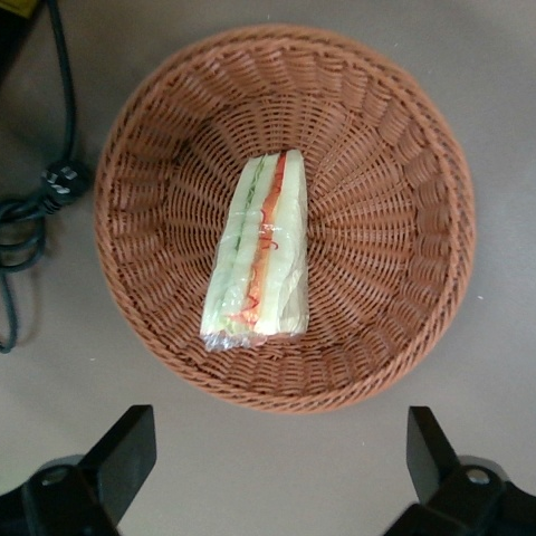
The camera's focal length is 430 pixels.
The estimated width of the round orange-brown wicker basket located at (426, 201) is 290 millimeters.
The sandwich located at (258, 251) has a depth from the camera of 287 millimeters.
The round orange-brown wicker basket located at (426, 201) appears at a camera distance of 330 millimeters.
